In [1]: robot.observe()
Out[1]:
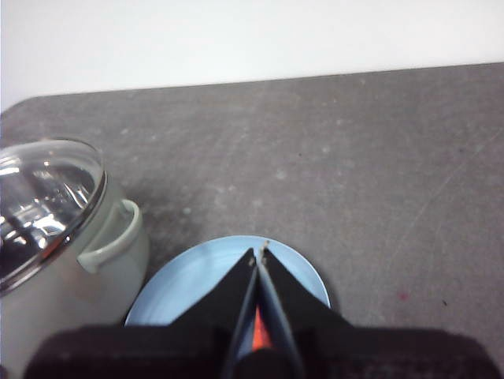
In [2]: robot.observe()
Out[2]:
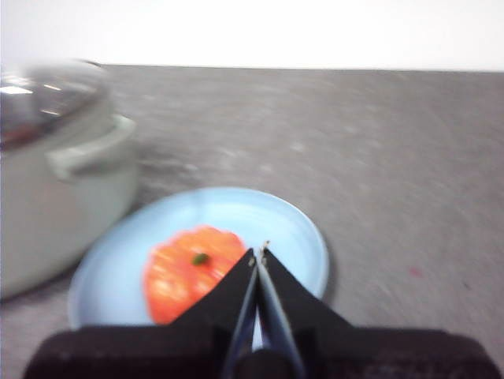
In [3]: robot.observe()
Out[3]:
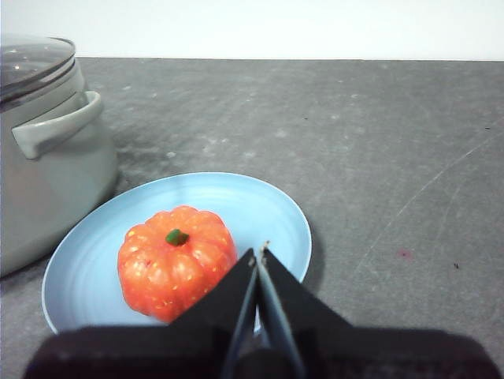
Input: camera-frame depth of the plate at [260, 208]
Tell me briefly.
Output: About 0.327 m.
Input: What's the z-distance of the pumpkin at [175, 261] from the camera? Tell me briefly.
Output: Depth: 0.219 m.
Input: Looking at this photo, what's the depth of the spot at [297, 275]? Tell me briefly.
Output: About 0.248 m.
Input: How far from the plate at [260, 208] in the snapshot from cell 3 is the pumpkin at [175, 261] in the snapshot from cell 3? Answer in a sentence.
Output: I get 0.124 m.
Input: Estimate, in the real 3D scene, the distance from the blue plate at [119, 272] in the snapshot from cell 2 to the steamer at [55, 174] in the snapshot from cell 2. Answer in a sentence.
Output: They're about 0.099 m apart.
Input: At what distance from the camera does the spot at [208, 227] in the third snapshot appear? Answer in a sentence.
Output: It's about 0.240 m away.
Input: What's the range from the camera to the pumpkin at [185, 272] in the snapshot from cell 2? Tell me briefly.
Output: Roughly 0.240 m.
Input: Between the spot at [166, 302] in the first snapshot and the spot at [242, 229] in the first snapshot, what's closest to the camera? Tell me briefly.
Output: Closer: the spot at [166, 302] in the first snapshot
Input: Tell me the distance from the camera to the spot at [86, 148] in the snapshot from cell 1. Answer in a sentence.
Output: The camera is 0.385 m from the spot at [86, 148] in the snapshot from cell 1.
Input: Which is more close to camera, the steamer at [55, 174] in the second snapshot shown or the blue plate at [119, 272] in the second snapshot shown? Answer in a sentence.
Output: That's the steamer.
